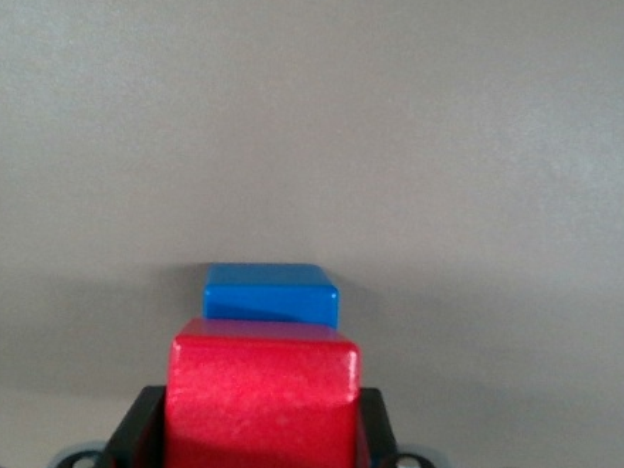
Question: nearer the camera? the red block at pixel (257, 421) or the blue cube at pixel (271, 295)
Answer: red block

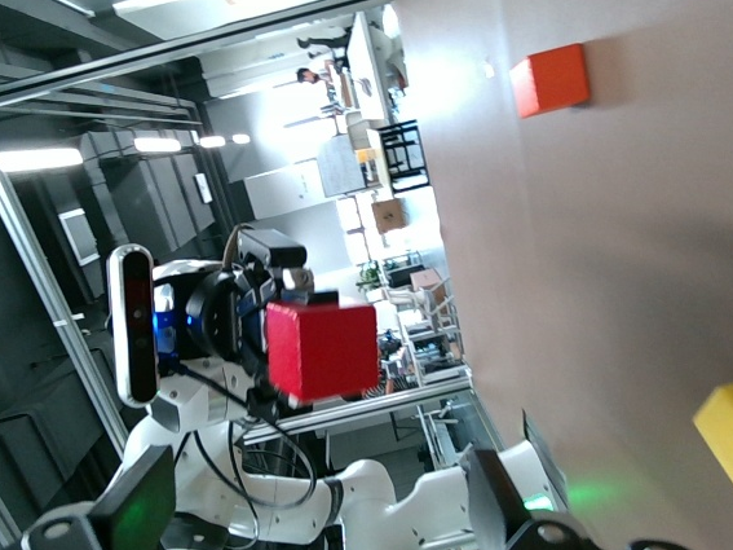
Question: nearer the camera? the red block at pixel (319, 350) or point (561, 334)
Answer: red block at pixel (319, 350)

